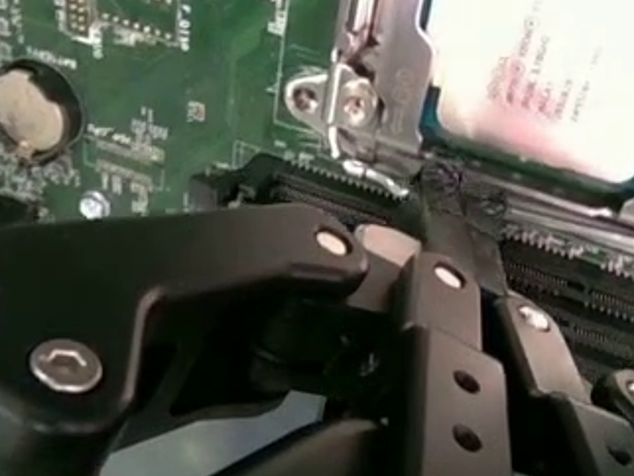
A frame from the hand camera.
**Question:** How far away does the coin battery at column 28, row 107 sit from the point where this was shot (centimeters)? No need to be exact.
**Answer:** 19 centimeters

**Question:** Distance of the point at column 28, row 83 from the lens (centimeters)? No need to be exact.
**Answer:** 18 centimeters

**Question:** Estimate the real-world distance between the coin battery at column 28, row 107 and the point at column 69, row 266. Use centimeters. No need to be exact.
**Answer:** 11 centimeters

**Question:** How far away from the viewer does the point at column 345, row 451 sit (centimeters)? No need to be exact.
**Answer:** 8 centimeters

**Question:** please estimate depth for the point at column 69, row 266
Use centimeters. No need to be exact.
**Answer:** 8 centimeters

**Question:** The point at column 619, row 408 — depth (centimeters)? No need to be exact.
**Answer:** 11 centimeters

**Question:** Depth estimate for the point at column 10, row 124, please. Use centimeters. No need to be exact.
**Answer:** 19 centimeters

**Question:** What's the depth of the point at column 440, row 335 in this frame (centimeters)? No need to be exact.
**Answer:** 10 centimeters

